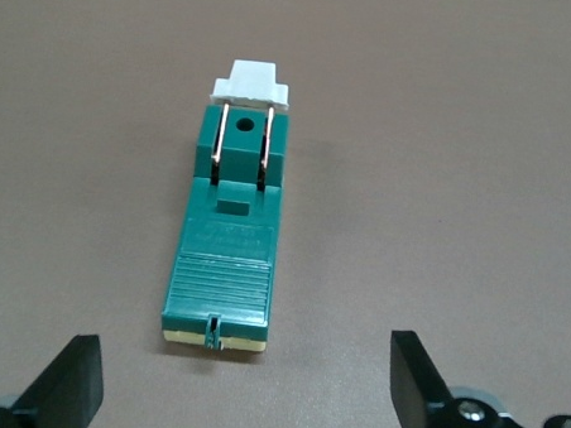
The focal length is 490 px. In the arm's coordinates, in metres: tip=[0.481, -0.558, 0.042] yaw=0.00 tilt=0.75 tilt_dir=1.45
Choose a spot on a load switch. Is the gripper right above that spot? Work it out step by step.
Load switch: at (231, 216)
Spot straight below the gripper: (242, 380)
Offset right in the picture ≈ -0.009 m
Offset up in the picture ≈ 0.062 m
Picture right, in the arm's axes = (cos(yaw), sin(yaw)) = (cos(0.00), sin(0.00)) = (1.000, 0.000)
Picture up, in the arm's axes = (-sin(yaw), cos(yaw)) = (0.000, 1.000)
Move = offset right · picture right + offset up · picture up = -0.009 · (1.000, 0.000) + 0.062 · (0.000, 1.000) = (-0.009, 0.062) m
New position = tip + move = (0.481, -0.558) + (-0.009, 0.062) = (0.472, -0.496) m
Length of the move = √((-0.009)² + 0.062²) = 0.063 m
Lined up (within 0.02 m)? 0.063 ≥ 0.02, so no
